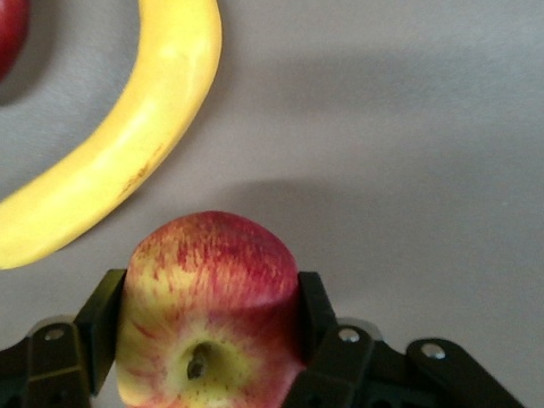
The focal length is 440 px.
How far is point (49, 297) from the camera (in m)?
0.245
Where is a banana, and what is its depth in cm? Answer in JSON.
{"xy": [60, 204], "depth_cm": 20.3}
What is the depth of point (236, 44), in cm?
23.0
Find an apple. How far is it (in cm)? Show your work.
Pixel: (209, 317)
Edge pixels: (120, 309), (298, 309)
Size in pixels = 298 - 120 = 178 px
Real size ≈ 5.5 cm
Distance = focal length × real size / size in pixels = 440 × 5.5 / 178 = 13.6 cm
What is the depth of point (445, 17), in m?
0.228
